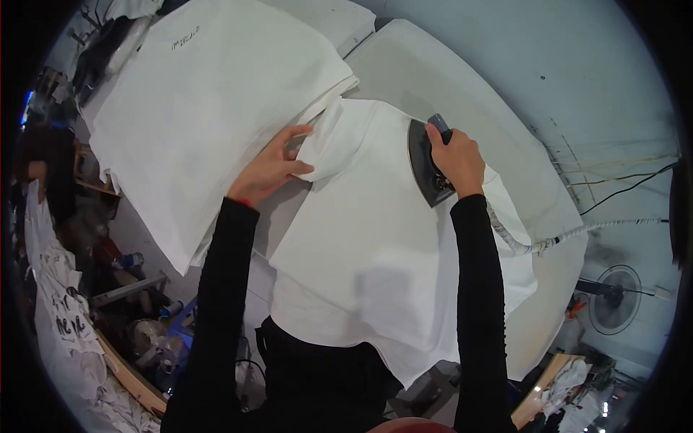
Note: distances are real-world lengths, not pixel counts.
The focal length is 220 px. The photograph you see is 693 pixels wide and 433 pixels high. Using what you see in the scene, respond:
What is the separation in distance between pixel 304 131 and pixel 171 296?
61.45 inches

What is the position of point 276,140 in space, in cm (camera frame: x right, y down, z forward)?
(-13.1, -13.4, 36.6)

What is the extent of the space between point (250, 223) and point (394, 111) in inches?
15.15

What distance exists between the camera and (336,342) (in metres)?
0.472

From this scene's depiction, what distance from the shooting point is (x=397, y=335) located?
476mm

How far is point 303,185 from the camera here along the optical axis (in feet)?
1.418

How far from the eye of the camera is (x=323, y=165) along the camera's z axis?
408 mm

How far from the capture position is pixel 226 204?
1.070ft

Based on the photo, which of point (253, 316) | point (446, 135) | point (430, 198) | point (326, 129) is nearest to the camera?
point (446, 135)

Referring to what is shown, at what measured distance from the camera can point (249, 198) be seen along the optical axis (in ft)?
1.126

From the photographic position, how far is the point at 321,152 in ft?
1.328

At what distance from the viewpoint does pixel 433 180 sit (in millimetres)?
444

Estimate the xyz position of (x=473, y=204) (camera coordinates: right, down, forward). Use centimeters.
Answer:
(20.5, -1.8, 32.7)

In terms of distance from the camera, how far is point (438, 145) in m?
0.371

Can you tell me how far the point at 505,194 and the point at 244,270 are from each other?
0.659m

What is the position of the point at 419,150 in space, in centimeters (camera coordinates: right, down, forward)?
(15.3, -14.1, 45.6)

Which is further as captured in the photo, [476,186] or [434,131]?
[434,131]

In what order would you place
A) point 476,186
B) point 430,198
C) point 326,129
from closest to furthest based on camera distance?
1. point 476,186
2. point 326,129
3. point 430,198

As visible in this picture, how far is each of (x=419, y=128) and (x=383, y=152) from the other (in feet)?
0.349

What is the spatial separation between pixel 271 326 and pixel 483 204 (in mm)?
553

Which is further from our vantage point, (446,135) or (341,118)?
(341,118)

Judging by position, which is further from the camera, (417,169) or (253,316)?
(253,316)

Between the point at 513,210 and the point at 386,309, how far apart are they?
1.487 ft
